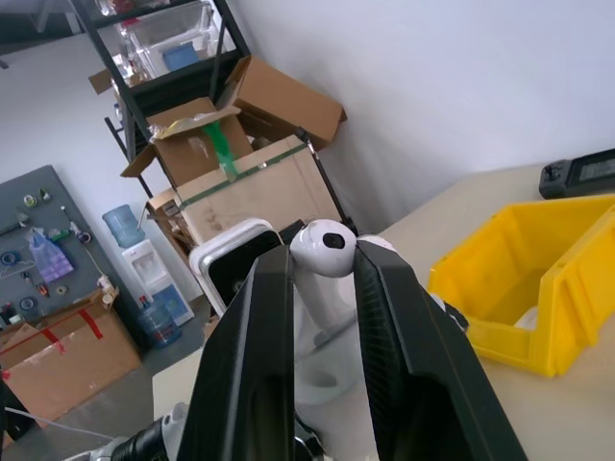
Please compare the surface at column 382, row 274 and the earbuds near column 326, row 248 and say which is nearer to the camera.
Going with the surface at column 382, row 274.
Is the surface at column 334, row 274 out past 0.04 metres from the camera?
Yes
Quick one: the surface at column 512, row 214 or the surface at column 245, row 263, which is farther out from the camera?
The farther one is the surface at column 512, row 214.
whats closer to the camera the surface at column 226, row 252 or the surface at column 269, row 322
The surface at column 269, row 322 is in front.
For this image, determine the depth of the surface at column 333, row 313. Answer in metres.
Roughly 0.108 metres from the viewpoint.
Judging from the image, how far is the earbuds near column 326, row 248 from the surface at column 382, row 274 in metres?
Just about 0.025 metres.
